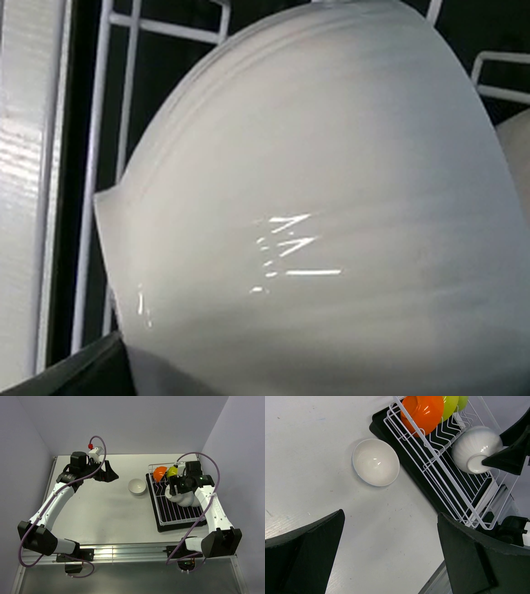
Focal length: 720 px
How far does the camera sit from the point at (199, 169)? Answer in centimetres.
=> 12.4 cm
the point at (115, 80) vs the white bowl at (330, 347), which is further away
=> the point at (115, 80)
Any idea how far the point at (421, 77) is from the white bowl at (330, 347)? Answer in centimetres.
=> 4.9 cm
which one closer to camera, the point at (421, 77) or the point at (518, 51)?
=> the point at (421, 77)
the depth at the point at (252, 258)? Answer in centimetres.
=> 11.6 cm
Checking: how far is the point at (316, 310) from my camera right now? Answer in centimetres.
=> 11.2 cm
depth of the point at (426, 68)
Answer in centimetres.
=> 12.4 cm
